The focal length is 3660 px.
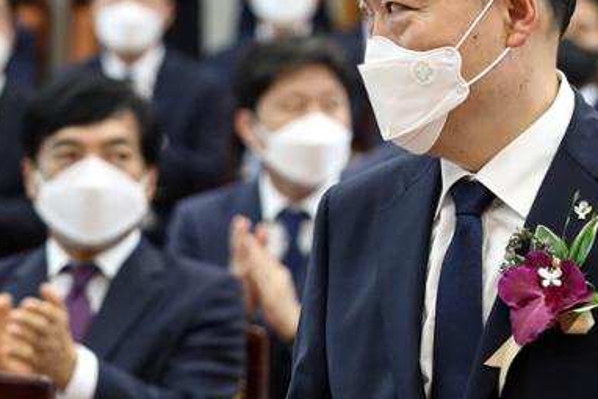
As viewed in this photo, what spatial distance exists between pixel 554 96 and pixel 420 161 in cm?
30

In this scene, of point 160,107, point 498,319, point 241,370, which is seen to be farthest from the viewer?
point 160,107

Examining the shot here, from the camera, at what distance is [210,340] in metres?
6.71

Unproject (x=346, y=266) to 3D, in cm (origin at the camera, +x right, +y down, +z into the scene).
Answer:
(5, 8, 412)

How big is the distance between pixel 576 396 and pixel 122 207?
3444 millimetres

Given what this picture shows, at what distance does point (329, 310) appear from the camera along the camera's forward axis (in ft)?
13.5

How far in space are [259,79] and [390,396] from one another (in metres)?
5.03

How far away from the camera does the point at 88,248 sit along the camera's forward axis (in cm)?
705

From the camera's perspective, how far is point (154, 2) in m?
12.1

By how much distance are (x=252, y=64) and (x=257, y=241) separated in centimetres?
135

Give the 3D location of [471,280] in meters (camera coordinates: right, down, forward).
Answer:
(0.18, 0.09, 3.83)

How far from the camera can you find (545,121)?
3881mm

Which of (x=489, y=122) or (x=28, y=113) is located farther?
(x=28, y=113)

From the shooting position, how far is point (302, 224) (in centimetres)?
840

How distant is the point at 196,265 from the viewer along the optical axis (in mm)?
6962

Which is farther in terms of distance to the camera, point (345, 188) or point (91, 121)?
point (91, 121)

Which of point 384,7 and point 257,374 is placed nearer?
point 384,7

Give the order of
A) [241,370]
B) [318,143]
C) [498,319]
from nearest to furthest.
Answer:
[498,319] < [241,370] < [318,143]

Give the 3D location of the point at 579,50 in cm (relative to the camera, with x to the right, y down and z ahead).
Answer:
(70, -37, 914)

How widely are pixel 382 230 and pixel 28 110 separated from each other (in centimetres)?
325

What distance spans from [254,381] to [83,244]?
466 mm

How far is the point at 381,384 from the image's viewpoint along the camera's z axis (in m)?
3.90

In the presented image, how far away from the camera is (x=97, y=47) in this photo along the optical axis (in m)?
15.3
